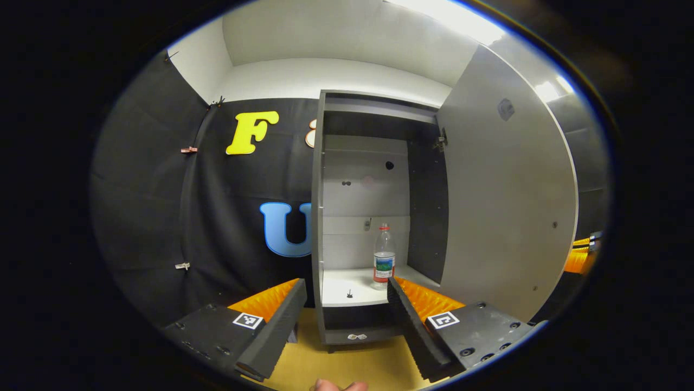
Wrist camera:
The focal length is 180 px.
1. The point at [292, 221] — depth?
78.1 centimeters
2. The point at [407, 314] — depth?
8.0 centimeters
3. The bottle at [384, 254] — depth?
43.9 centimeters
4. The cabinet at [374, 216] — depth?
65.6 centimeters
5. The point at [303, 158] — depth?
82.4 centimeters
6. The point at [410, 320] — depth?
7.3 centimeters
